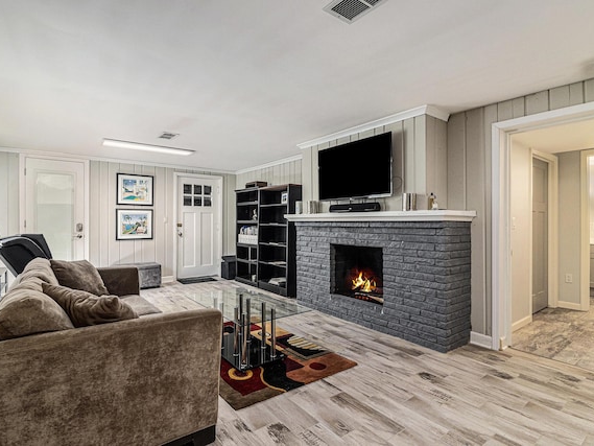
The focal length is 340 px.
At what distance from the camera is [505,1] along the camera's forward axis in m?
1.71

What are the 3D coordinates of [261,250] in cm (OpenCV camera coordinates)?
(-63, 49, 616)

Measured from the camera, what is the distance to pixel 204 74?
2640mm

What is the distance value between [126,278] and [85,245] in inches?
122

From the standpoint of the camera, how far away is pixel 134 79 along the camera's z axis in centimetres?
273

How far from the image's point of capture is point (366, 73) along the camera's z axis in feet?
8.50

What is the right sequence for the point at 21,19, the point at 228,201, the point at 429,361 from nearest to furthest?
the point at 21,19
the point at 429,361
the point at 228,201

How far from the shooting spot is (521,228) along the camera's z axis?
3.80m

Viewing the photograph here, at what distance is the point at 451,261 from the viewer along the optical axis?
3.10 meters

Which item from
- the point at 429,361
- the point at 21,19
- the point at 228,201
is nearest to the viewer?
the point at 21,19

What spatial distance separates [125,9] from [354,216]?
109 inches

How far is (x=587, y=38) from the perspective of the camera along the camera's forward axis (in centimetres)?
203

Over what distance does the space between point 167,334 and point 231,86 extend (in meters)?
2.06

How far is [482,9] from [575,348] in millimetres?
3159

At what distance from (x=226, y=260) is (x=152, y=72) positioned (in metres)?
4.81

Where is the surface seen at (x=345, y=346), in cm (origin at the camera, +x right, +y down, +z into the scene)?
(46, 116, 321)

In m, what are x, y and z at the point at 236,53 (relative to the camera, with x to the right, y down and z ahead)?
(-0.40, -1.14, 2.30)

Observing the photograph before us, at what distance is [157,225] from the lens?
21.7 ft

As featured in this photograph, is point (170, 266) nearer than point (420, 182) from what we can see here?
No

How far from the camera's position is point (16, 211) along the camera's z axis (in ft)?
17.6

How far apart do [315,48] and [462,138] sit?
1.96m

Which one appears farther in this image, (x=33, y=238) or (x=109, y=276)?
(x=33, y=238)

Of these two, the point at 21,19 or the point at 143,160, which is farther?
the point at 143,160
